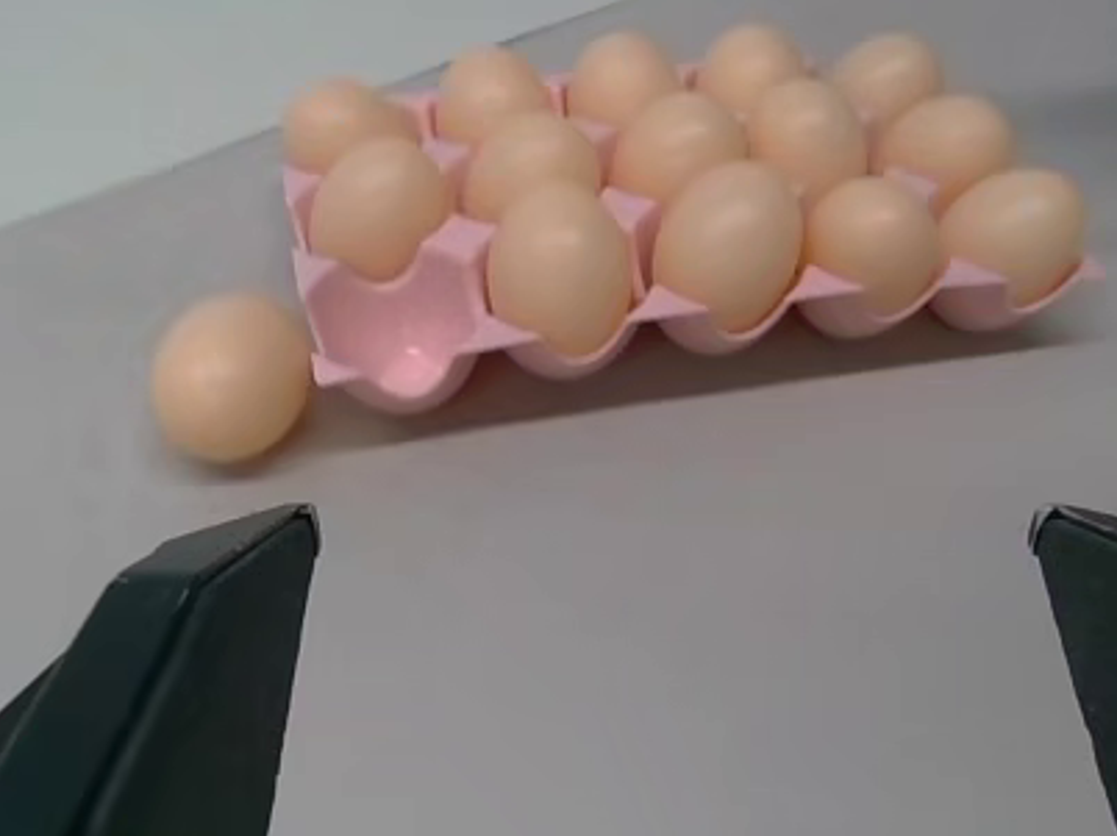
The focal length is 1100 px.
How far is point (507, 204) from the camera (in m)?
0.308
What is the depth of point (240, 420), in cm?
26.7
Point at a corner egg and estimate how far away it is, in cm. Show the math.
Pixel: (729, 234)
Edge pixels: (677, 200), (794, 279)
Size in pixels = √((794 − 677)² + (279 − 200)²) = 141 px
Physical size ≈ 3.8 cm
Distance from the camera = focal length × physical size / size in pixels = 1100 × 3.8 / 141 = 29.6 cm
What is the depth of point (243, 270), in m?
0.344
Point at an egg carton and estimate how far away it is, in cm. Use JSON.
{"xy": [395, 345], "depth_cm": 29.6}
